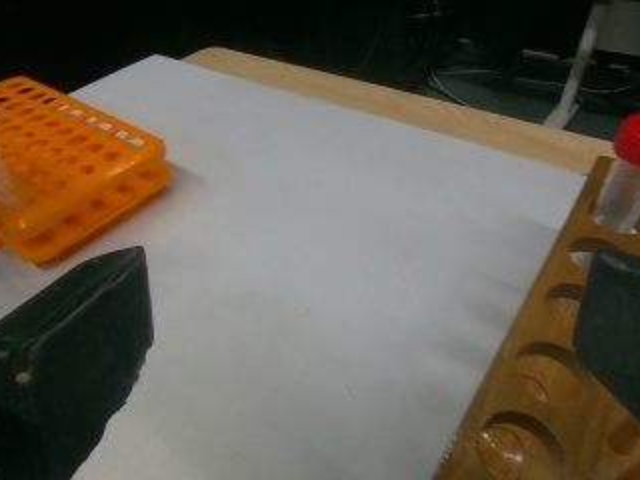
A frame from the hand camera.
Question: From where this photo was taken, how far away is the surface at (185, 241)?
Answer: 0.318 m

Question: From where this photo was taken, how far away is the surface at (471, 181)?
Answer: 0.346 m

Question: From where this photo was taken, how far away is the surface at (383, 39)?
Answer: 1.467 m

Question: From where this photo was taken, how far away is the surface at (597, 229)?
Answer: 0.180 m

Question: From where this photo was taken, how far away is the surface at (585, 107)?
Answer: 1.597 m

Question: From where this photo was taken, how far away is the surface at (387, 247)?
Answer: 0.300 m

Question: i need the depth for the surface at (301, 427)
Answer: 0.215 m

